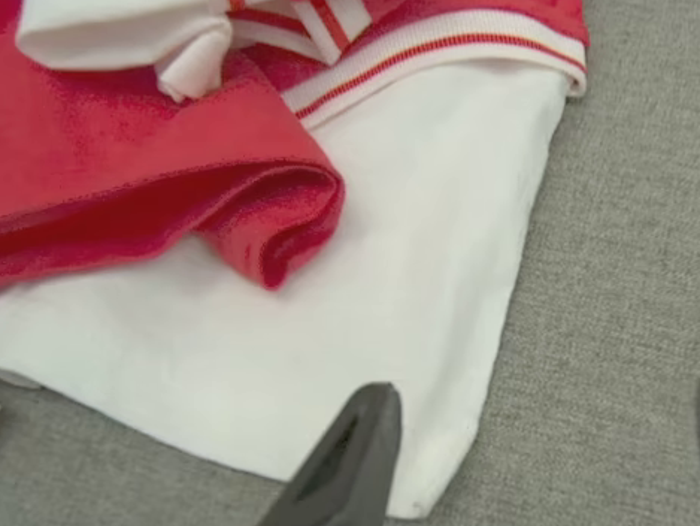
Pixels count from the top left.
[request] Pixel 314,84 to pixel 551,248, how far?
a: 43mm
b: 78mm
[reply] b
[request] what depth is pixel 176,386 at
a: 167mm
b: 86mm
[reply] a
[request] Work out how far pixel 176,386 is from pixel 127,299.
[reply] 22mm
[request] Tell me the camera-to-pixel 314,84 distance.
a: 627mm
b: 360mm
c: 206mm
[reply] c
